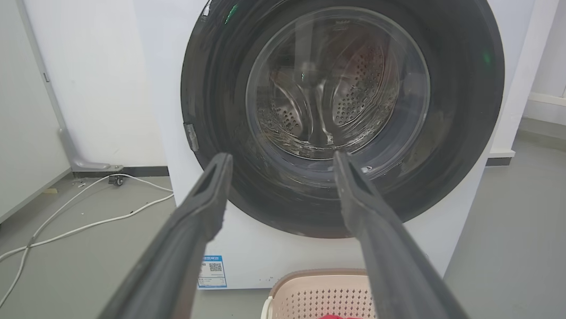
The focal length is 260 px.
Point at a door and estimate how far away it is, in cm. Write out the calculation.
Position in the image: (460, 92)
Endpoints: (181, 99), (501, 99)
Apparent span = 501 - 181 = 320 px
Real span ≈ 49.3 cm
Distance = focal length * real span / apparent span = 260 * 49.3 / 320 = 40.1 cm
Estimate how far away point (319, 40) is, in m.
0.429
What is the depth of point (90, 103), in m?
1.023
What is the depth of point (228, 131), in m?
0.446
